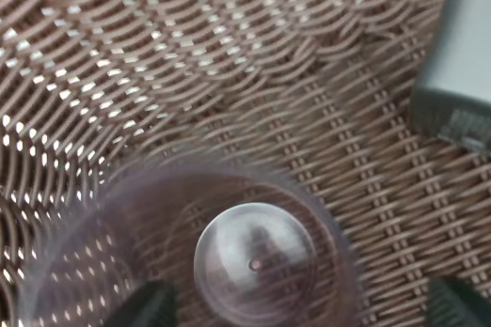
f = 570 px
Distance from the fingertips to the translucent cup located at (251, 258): 9 centimeters.
